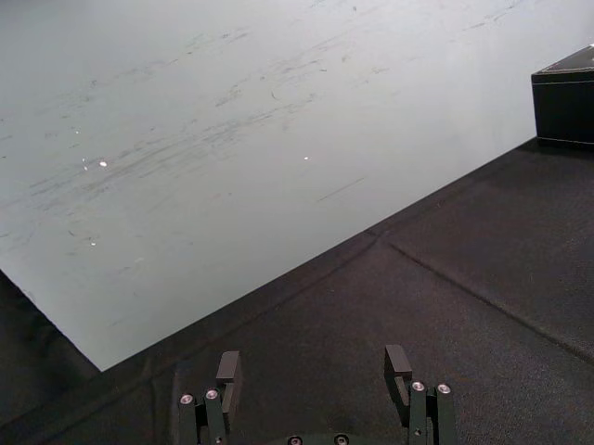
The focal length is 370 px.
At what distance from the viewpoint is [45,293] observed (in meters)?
0.626

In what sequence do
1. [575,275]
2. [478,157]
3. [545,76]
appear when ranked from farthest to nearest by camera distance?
[478,157]
[545,76]
[575,275]

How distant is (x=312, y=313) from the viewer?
444 millimetres

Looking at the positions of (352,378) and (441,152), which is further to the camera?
(441,152)

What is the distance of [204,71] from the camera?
23.31 inches

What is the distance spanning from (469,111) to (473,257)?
436 millimetres

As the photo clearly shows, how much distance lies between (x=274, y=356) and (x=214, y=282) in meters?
0.307

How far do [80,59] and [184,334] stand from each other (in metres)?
0.449

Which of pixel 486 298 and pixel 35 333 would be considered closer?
pixel 486 298

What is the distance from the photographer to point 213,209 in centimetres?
64.7

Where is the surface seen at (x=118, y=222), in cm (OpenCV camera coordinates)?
(-30.7, -0.1, 62.0)

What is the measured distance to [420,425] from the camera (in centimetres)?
12.6

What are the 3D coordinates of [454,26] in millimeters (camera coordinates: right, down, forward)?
(280, -358, 663)

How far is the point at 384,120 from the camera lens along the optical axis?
678 mm

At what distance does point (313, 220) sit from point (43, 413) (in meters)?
0.495

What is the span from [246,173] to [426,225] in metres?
0.312

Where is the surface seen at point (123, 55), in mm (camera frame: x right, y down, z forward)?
(-276, -263, 571)

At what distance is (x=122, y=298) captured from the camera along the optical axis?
0.652 meters

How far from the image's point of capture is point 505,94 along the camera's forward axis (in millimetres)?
743

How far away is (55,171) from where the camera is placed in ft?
1.924

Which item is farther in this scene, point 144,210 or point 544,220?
point 144,210

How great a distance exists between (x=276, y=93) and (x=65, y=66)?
12.90 inches

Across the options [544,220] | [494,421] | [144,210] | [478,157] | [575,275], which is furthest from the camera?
[478,157]
